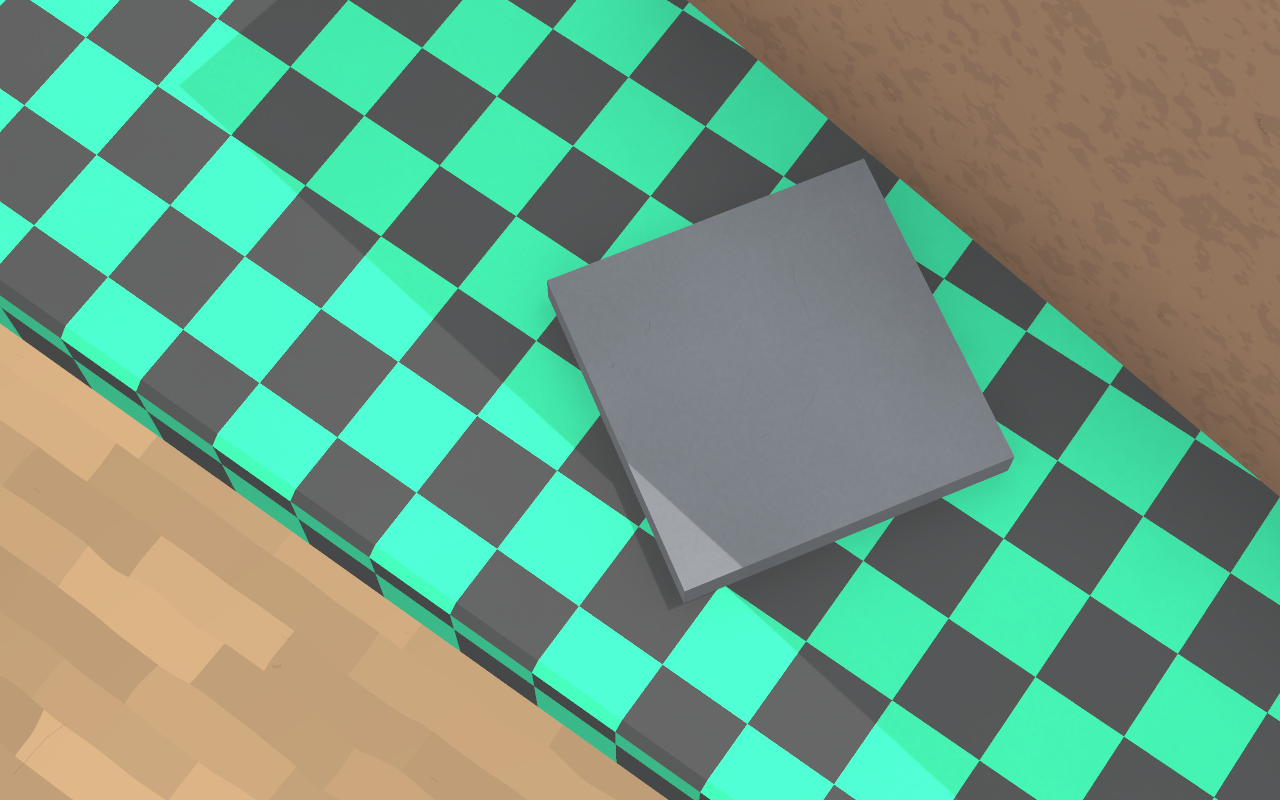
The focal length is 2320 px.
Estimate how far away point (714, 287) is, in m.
0.411
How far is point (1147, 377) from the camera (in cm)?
41.0
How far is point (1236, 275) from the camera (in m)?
0.361
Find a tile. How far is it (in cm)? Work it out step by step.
Pixel: (777, 379)
Edge pixels: (613, 442), (939, 309)
Size in the image = sqrt((939 - 613)**2 + (442 - 309)**2) = 352 px
Actual size ~ 6.3 cm
Depth = focal length * actual size / size in the image = 2320 * 6.3 / 352 = 41.5 cm
